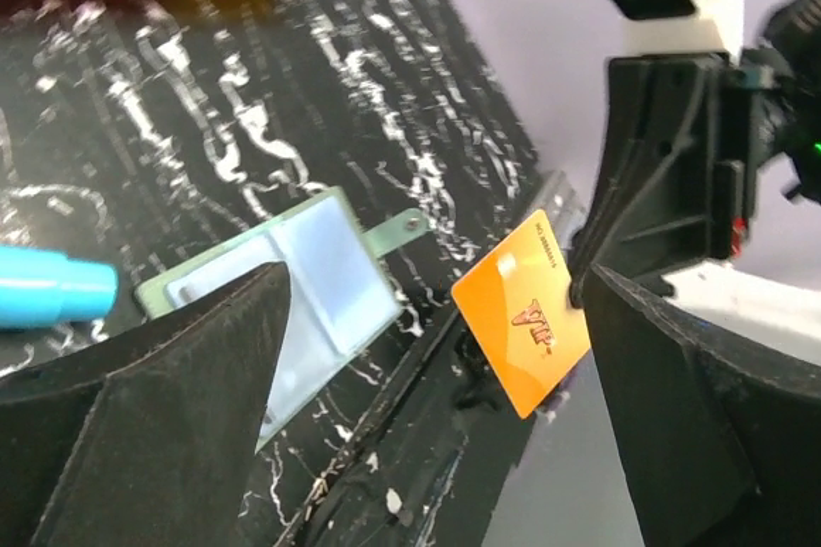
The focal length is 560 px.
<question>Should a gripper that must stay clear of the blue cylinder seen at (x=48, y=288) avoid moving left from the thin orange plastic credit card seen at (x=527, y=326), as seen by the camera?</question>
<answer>Yes</answer>
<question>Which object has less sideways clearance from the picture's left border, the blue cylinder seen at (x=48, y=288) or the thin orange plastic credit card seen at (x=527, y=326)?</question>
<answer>The blue cylinder</answer>
